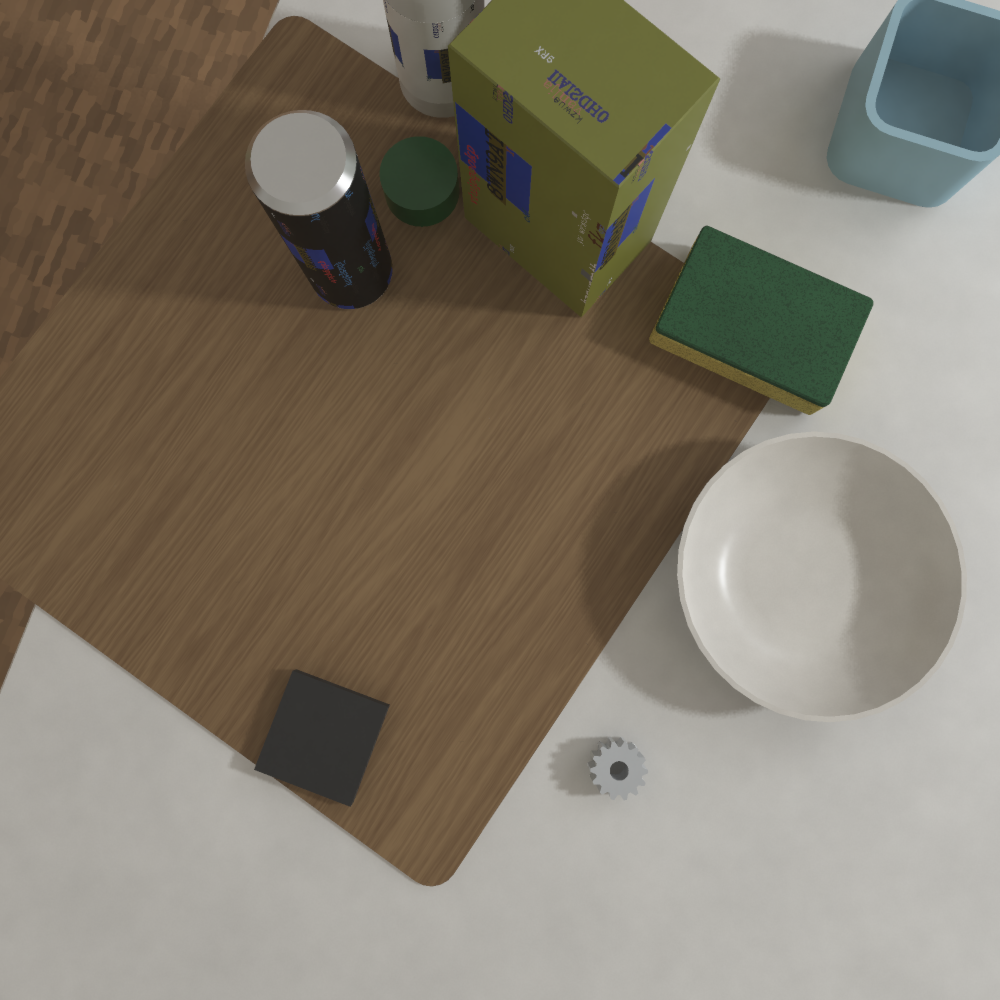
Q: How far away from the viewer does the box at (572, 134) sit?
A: About 341 mm.
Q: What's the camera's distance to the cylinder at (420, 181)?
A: 488 mm.
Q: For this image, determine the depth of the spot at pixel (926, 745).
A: The camera is 473 mm from the spot at pixel (926, 745).
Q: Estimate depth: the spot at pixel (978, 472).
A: Its depth is about 491 mm.
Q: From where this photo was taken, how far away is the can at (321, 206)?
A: Maybe 372 mm.
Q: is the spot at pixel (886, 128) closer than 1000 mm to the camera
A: yes
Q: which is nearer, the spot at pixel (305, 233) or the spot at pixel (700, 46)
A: The spot at pixel (305, 233) is closer to the camera.
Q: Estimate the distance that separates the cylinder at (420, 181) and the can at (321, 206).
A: Around 135 mm, point to point.
